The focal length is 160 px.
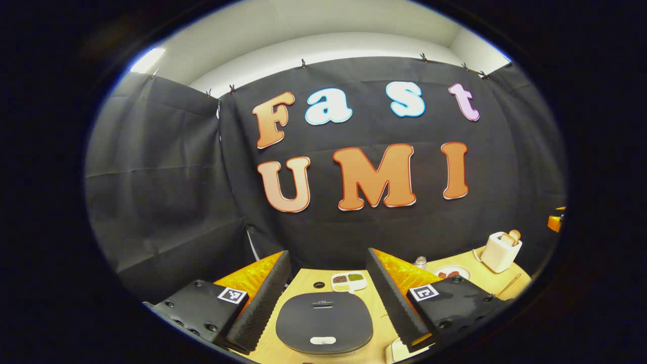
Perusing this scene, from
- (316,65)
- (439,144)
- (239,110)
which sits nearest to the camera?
(439,144)

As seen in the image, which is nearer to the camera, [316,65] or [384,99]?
[384,99]

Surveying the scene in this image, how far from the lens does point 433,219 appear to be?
0.630m

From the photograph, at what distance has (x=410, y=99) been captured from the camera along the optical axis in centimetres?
58.4

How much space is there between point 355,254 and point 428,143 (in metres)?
0.710

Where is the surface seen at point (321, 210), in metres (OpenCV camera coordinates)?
(-0.006, 0.142, 0.769)

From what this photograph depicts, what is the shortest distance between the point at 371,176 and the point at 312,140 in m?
0.334

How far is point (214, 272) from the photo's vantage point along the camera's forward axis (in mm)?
580

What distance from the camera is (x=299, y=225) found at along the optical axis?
82.4 cm

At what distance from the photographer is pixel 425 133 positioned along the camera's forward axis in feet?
1.945

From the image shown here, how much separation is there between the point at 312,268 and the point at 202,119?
4.196 ft

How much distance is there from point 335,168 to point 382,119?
335mm

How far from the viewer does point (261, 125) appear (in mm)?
831

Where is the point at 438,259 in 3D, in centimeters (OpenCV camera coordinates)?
(64.6, 47.2, 63.6)

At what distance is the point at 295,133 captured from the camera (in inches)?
30.32

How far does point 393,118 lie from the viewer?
622 mm

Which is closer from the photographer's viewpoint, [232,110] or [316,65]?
[316,65]

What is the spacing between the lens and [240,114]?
863 millimetres

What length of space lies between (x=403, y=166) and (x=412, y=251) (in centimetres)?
49.2

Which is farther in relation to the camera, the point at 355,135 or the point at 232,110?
the point at 232,110

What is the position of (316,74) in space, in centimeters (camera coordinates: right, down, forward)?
(-3.3, -69.7, 70.5)

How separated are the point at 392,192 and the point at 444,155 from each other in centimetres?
33.4

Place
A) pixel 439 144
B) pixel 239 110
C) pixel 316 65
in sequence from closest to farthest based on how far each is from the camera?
pixel 439 144 < pixel 316 65 < pixel 239 110
